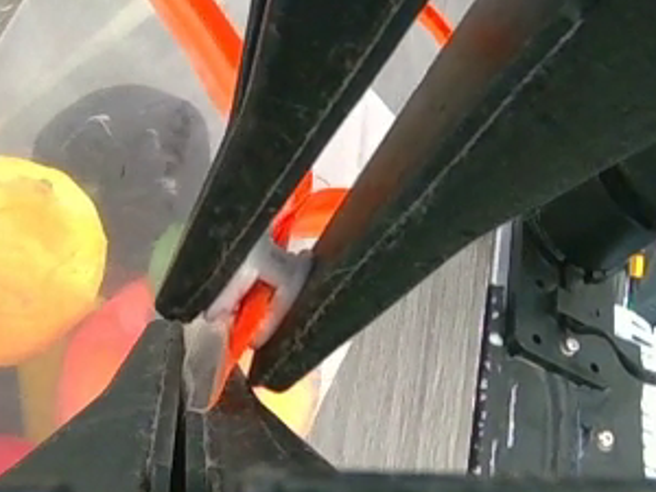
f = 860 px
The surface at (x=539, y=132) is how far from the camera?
About 9 cm

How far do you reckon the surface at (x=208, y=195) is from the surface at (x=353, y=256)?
About 2 cm

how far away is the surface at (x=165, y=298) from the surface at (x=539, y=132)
About 5 cm

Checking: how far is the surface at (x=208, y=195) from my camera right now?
About 10 cm

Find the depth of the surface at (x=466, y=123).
About 9 cm

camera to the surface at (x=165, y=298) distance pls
About 11 cm

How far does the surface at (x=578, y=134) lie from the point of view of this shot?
About 8 cm

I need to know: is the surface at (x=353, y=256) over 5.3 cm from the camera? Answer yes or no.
Yes

